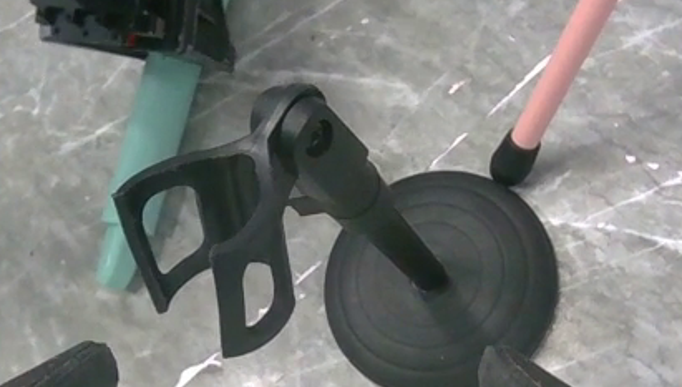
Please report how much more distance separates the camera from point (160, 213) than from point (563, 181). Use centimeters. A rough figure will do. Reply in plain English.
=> Roughly 8 centimetres.
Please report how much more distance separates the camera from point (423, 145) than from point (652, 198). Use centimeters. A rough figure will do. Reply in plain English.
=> Roughly 5 centimetres.
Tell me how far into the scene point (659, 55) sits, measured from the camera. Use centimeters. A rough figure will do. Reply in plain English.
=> Close to 36 centimetres.
